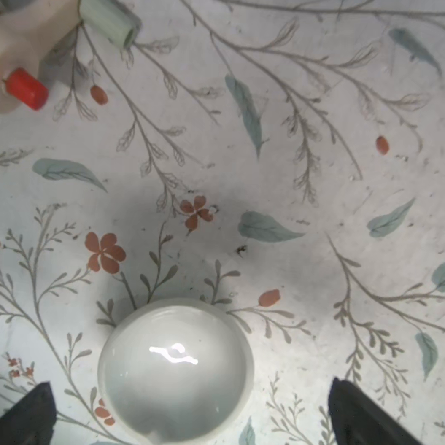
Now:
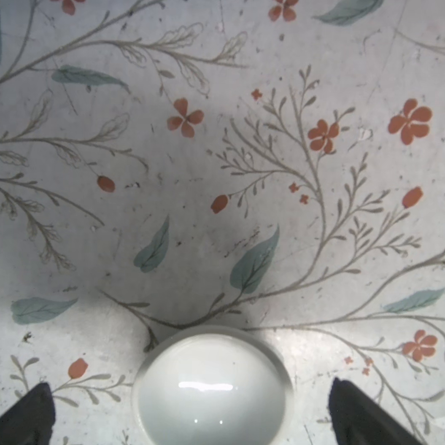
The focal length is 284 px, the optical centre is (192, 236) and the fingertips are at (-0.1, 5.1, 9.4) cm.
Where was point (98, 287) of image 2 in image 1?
[327, 231]
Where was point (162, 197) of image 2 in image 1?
[418, 179]
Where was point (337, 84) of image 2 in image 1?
out of view
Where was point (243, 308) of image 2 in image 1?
[430, 303]
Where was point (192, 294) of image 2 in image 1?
[398, 273]
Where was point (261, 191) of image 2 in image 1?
out of view
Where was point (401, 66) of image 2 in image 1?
out of view
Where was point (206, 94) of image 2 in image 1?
out of view
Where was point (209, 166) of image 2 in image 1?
out of view
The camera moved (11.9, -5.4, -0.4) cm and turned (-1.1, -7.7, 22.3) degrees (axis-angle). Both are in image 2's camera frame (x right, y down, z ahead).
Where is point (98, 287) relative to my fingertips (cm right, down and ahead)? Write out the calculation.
Same point in image 1: (327, 231)
Lens distortion: small
Without the rotation = (327, 231) rotated by (1.1, 7.7, -22.3) degrees = (362, 163)
Parallax in x = 362 - 98 = 264 px
Pixels from centre = 362 - 192 = 170 px
Depth = (focal length * move right - pixels from centre * move ahead) / parallax = (284 * 11.9 - 170 * (-0.4)) / 264 = (3379.6 - (-68)) / 264 = 3447.6 / 264 = 13.1 cm
Right of the camera: about -4.3 cm
Down from the camera: about 2.2 cm
From the fingertips = (right, down, depth) - fingertips = (-4.3, 2.2, 13.1) - (-0.1, 5.1, 9.4) = (-4.2, -2.9, 3.7) cm
Would the fingertips close on that exact spot? no
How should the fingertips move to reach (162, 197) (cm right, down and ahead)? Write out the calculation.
Same point in image 1: (418, 179)
Lens distortion: small
Without the rotation = (418, 179) rotated by (1.1, 7.7, -22.3) degrees = (442, 66)
Parallax in x = 442 - 162 = 280 px
Pixels from centre = 442 - 192 = 250 px
Depth = (focal length * move right - pixels from centre * move ahead) / parallax = (284 * 11.9 - 250 * (-0.4)) / 280 = (3379.6 - (-100)) / 280 = 3479.6 / 280 = 12.4 cm
Right of the camera = (x - centre x) * depth / focal length = (162 - 192) * 12.4 / 284 = -1.3 cm
Down from the camera = (y - centre y) * depth / focal length = (197 - 236) * 12.4 / 284 = -1.7 cm
From the fingertips = (right, down, depth) - fingertips = (-1.3, -1.7, 12.4) - (-0.1, 5.1, 9.4) = (-1.2, -6.8, 3.0) cm
Would the fingertips close on that exact spot? no
